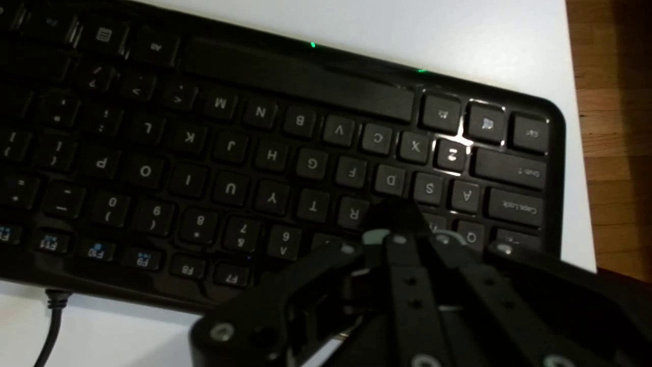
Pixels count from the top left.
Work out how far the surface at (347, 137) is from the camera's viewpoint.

It's 177 mm away.

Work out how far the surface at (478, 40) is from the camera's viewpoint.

It's 210 mm away.

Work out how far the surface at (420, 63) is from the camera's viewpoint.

It's 205 mm away.

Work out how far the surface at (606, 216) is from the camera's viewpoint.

It's 975 mm away.

